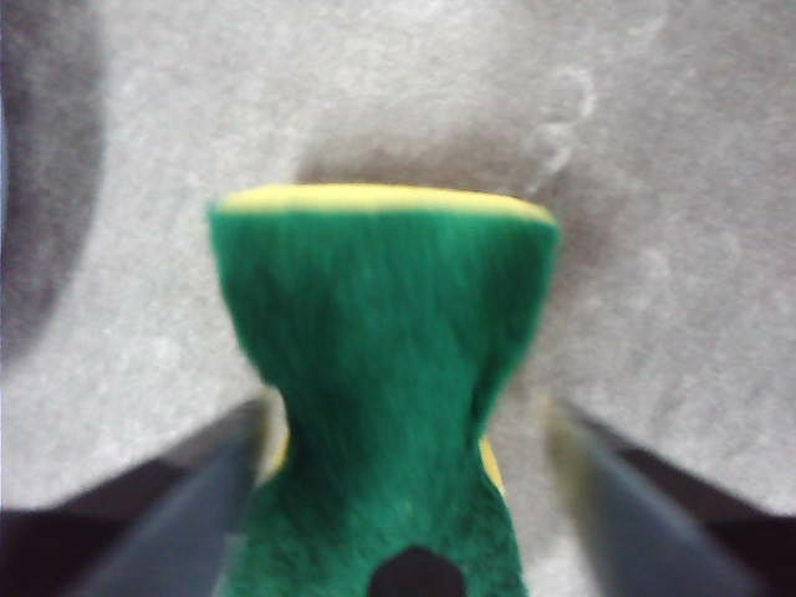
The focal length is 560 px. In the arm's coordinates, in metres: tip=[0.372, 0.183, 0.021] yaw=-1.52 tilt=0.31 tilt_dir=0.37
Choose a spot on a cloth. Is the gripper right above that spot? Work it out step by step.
Cloth: pixel (384, 373)
Spot straight below the gripper: (407, 405)
Offset right in the picture ≈ -0.002 m
Offset up in the picture ≈ 0.013 m
Picture right, in the arm's axes = (cos(yaw), sin(yaw)) = (cos(-1.52), sin(-1.52)) = (0.051, -0.999)
Picture up, in the arm's axes = (-sin(yaw), cos(yaw)) = (0.999, 0.051)
Move = offset right * picture right + offset up * picture up = -0.002 * (0.051, -0.999) + 0.013 * (0.999, 0.051) = (0.013, 0.003) m
New position = tip + move = (0.372, 0.183) + (0.013, 0.003) = (0.385, 0.186) m
Length of the move = sqrt(0.013^2 + 0.003^2) = 0.013 m
Lined up (within 0.02 m)? 0.013 < 0.02, so yes
